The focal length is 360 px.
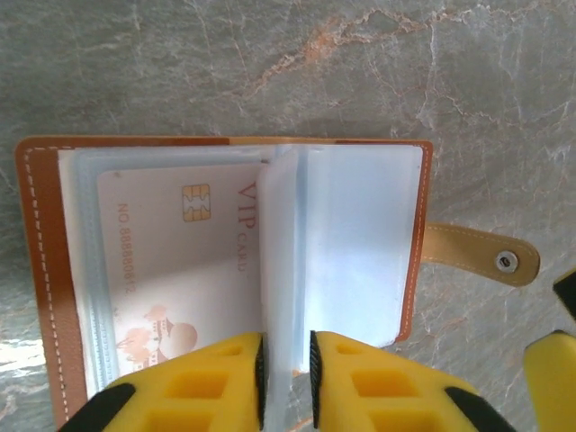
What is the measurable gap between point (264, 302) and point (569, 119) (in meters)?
0.24

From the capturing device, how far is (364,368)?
0.231 feet

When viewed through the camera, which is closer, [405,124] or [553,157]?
[405,124]

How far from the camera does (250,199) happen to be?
11.8 centimetres

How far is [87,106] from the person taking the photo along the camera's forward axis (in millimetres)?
98

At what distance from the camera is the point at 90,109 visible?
99 millimetres

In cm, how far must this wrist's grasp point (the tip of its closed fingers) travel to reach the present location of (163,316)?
4.4

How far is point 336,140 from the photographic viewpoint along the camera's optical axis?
0.463 ft

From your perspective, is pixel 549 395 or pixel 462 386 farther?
pixel 549 395

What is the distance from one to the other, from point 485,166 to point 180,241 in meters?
0.18

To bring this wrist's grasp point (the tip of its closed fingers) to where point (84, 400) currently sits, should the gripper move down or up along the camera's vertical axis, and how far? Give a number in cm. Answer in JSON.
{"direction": "down", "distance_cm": 2.3}

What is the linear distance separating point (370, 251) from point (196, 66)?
0.326ft

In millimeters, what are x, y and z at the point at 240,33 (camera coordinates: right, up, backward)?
(-14, 60, -114)

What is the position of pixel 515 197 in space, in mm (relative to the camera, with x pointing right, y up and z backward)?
(148, 12, -224)

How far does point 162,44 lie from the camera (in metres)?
0.10

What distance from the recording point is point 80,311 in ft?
0.33

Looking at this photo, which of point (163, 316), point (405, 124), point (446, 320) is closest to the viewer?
point (163, 316)

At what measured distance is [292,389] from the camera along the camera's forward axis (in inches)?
6.47

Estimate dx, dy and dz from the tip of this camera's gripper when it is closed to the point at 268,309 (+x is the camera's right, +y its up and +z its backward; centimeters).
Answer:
(-0.7, 0.1, -3.8)

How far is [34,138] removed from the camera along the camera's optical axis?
0.295 ft

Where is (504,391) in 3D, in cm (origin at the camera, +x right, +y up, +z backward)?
(17.9, -14.2, -28.5)

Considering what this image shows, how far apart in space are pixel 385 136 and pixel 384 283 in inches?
2.63

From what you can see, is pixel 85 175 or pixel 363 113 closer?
pixel 85 175

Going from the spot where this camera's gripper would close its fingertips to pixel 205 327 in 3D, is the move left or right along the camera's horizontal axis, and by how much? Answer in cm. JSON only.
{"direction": "left", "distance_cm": 2.8}

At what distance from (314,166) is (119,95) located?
68 millimetres

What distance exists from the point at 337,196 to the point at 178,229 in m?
0.06

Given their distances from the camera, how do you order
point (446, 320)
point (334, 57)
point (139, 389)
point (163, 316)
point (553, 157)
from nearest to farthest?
point (139, 389)
point (163, 316)
point (334, 57)
point (446, 320)
point (553, 157)
